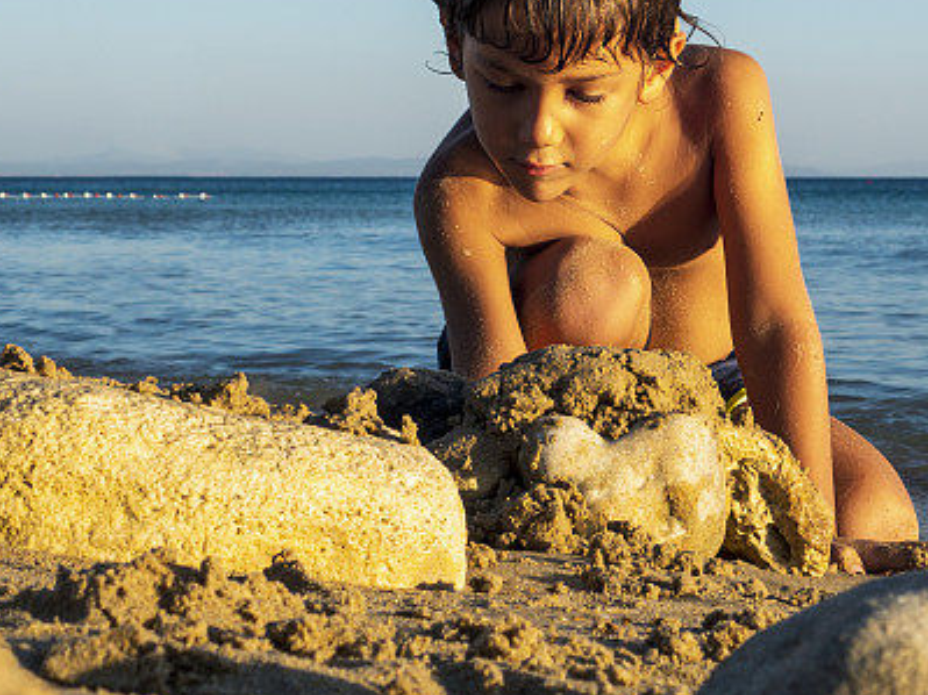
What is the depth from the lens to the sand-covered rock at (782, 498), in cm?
335.2
